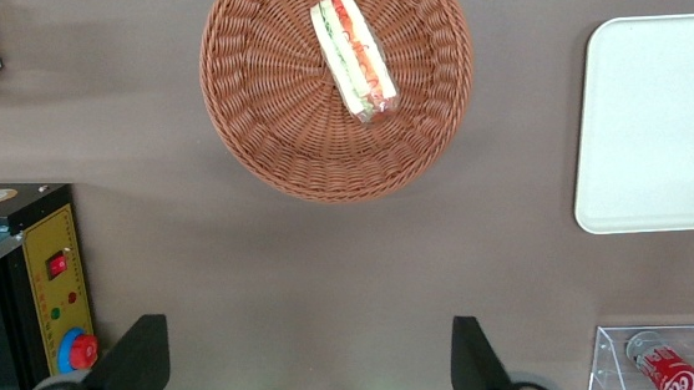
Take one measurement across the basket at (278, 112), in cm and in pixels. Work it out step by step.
Actual span ~ 28.9 cm
Edges: (201, 64), (471, 64)
Span in the image = 471 - 201 = 270 px
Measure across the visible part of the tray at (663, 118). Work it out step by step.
Actual span ~ 26.5 cm
Edges: (659, 16), (659, 229)
Span in the image = 229 - 16 = 213 px
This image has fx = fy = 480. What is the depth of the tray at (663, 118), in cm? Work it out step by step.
Distance = focal length * actual span / span in the image = 480 * 26.5 / 213 = 59.7 cm
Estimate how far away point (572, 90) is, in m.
0.57
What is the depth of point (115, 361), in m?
0.12
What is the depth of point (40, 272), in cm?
54.6
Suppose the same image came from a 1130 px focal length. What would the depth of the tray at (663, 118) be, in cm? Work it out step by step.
Distance = focal length * actual span / span in the image = 1130 * 26.5 / 213 = 140.6 cm
